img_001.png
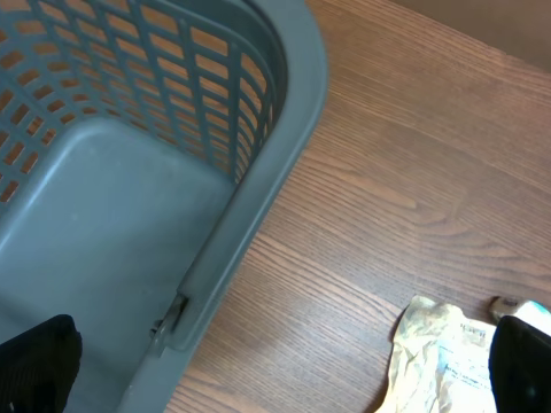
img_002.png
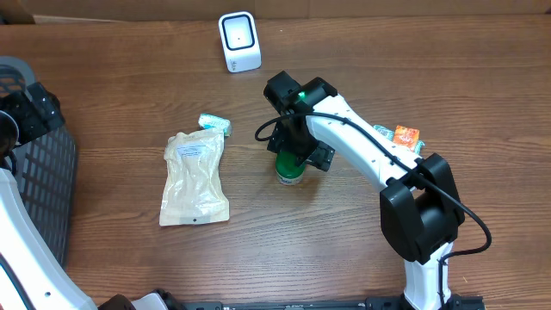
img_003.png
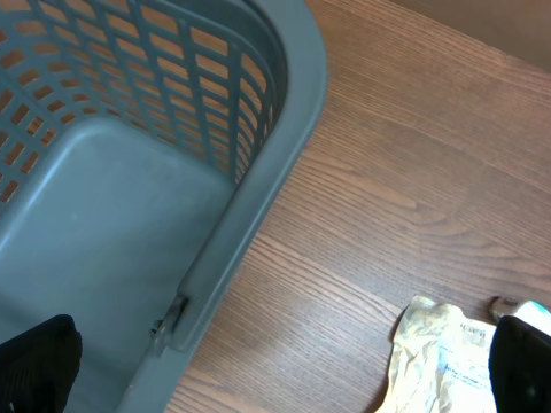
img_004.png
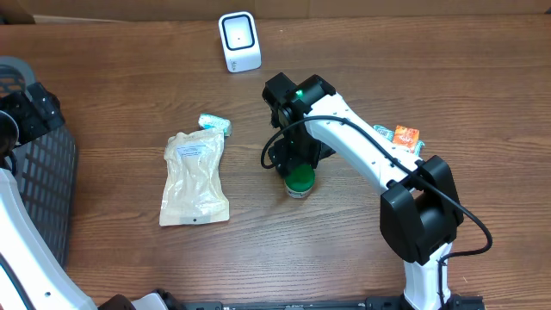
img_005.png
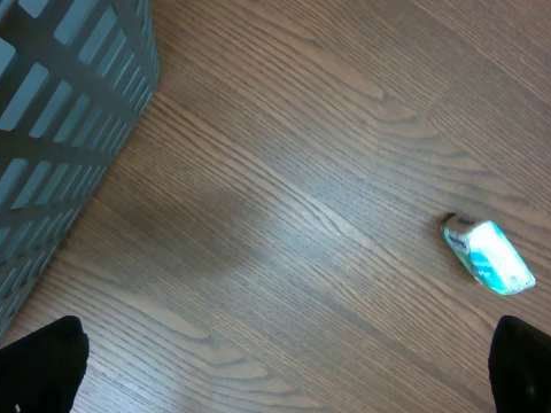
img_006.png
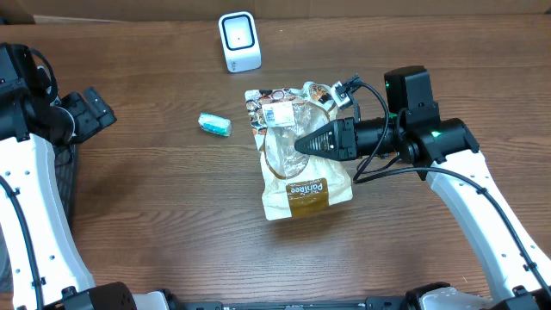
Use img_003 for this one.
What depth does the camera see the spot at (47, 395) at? 81 millimetres
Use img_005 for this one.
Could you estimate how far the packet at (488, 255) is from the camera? 319 millimetres
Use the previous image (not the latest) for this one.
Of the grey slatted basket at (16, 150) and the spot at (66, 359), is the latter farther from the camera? No
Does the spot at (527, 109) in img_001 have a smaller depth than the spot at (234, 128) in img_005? No
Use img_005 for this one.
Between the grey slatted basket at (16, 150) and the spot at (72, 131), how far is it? 47 millimetres
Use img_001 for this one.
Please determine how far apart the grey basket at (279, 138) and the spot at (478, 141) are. 407 millimetres
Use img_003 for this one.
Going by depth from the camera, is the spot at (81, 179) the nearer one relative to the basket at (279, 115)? No
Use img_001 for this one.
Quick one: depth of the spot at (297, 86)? 160 millimetres
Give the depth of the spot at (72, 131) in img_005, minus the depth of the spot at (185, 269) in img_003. -222 millimetres
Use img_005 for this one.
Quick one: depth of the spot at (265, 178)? 347 millimetres
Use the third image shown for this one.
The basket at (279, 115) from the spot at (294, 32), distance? 41 millimetres
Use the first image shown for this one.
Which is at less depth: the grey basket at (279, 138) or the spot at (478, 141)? The grey basket at (279, 138)
